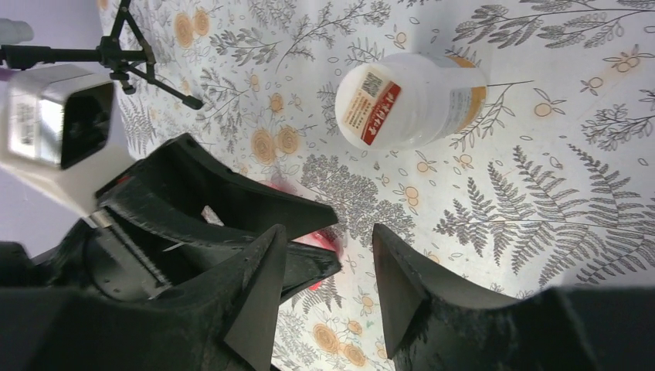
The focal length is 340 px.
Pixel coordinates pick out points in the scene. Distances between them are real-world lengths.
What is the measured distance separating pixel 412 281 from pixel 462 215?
18.8 centimetres

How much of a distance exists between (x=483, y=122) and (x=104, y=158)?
0.771ft

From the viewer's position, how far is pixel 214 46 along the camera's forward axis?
37.6cm

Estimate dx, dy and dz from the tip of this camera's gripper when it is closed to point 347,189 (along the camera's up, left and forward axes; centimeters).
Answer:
(1.8, -1.7, 16.4)

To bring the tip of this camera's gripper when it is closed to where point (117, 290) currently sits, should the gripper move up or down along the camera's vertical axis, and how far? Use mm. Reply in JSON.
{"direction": "down", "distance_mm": 41}

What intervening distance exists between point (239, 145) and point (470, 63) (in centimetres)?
27.2

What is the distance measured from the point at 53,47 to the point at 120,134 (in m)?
0.168

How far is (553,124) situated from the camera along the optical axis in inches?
7.88

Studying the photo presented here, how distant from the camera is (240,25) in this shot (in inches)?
13.41

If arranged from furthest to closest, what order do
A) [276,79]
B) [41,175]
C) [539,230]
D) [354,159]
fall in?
1. [276,79]
2. [354,159]
3. [539,230]
4. [41,175]

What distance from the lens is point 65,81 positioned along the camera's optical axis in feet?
0.509

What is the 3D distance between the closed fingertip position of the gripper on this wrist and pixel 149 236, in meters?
0.094

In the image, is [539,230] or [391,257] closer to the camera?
[391,257]

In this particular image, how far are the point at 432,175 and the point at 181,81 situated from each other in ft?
1.155

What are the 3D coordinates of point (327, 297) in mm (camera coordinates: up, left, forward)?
(-122, 4, 376)

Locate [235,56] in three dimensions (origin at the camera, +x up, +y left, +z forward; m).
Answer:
(0.143, 0.102, 0.357)

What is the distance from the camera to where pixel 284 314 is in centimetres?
44.0

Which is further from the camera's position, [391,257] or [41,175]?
[41,175]

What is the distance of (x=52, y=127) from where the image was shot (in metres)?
0.154

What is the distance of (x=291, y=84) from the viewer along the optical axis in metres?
0.320

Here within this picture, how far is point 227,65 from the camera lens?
0.370m

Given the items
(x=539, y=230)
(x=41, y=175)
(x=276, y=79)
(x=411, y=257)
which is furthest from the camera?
(x=276, y=79)

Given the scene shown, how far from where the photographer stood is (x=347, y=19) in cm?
26.5

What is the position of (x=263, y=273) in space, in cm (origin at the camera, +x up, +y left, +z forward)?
(-2.5, 2.0, 9.9)

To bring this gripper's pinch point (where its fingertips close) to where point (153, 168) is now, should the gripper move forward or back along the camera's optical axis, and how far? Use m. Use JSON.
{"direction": "forward", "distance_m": 0.045}

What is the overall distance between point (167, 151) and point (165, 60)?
11.96 inches
